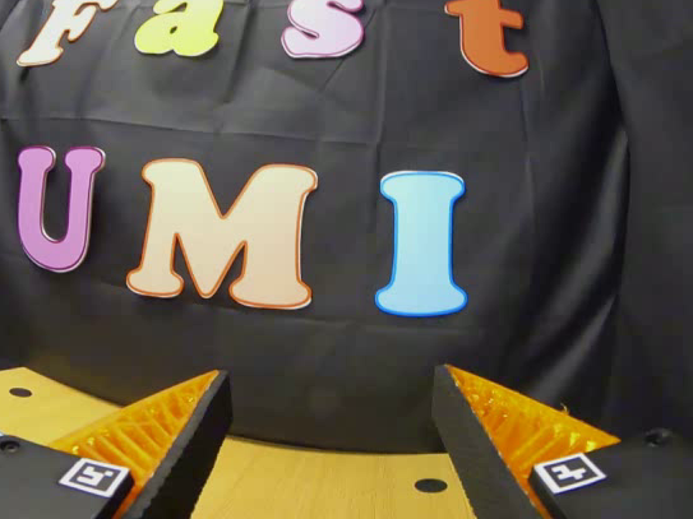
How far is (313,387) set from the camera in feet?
2.516

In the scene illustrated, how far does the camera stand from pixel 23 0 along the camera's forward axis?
2.615 feet

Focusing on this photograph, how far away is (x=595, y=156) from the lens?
0.787 meters

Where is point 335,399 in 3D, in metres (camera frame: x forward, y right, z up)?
(0.768, -0.021, -0.317)

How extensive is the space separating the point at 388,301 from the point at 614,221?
546 mm

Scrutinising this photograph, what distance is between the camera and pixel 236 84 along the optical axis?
0.824 metres

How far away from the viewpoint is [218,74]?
32.24 inches

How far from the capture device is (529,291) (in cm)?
78.3

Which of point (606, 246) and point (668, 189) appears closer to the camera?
point (668, 189)

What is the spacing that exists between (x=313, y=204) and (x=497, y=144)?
1.372 ft

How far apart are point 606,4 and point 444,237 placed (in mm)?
895

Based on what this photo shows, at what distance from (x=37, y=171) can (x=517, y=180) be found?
1.088 metres

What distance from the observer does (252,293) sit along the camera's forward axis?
78.3 centimetres

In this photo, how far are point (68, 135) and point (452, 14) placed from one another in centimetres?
100.6

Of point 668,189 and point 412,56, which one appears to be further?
point 412,56

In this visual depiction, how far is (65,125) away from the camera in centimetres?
76.4

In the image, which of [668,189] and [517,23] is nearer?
[668,189]

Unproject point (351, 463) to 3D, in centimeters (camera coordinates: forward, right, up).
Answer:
(74.0, 1.3, -47.5)

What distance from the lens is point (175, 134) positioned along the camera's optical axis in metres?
0.788

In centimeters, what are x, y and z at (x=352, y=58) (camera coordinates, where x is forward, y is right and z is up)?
(82.3, 1.7, 51.4)

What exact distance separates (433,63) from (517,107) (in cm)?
22.7
